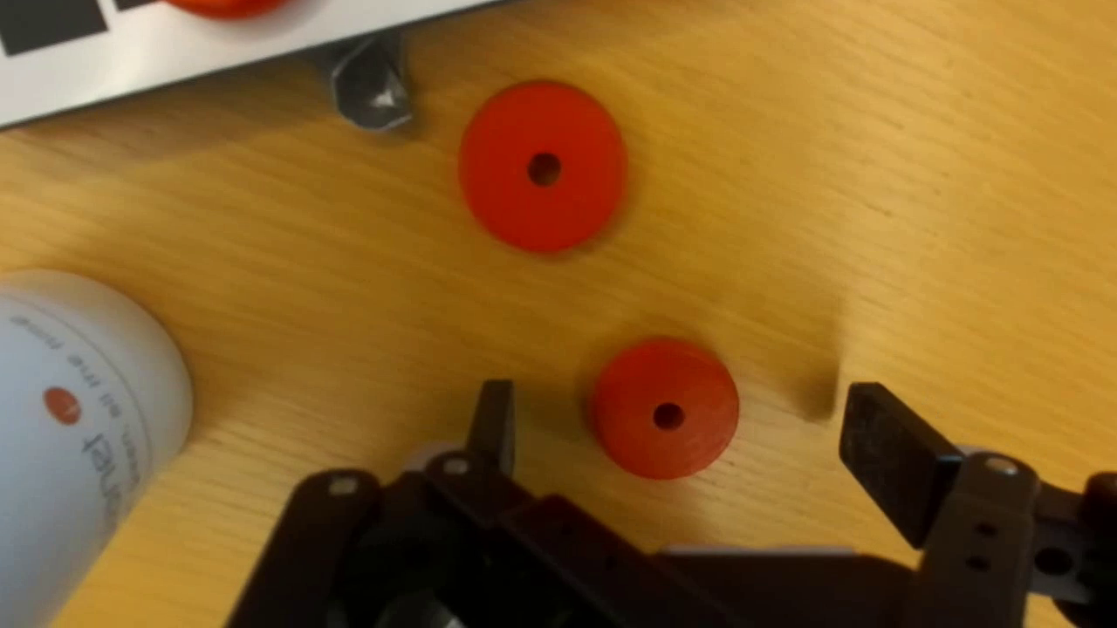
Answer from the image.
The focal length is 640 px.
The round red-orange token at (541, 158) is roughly 0.036 m across.
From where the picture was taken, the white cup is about 0.125 m away.
